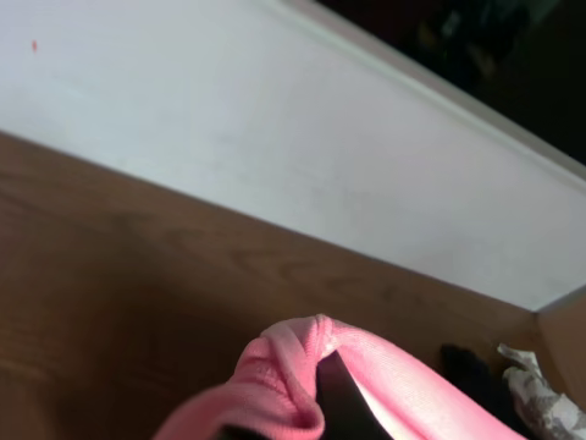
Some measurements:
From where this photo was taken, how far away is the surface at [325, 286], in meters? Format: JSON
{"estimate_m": 0.753}
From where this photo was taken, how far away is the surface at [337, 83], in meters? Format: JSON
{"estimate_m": 0.576}
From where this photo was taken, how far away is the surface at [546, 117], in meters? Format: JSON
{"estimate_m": 0.692}
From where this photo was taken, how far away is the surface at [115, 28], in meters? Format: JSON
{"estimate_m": 0.510}
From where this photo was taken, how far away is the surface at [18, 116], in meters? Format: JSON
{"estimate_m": 0.599}
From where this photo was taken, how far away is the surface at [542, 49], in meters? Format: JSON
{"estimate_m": 0.604}
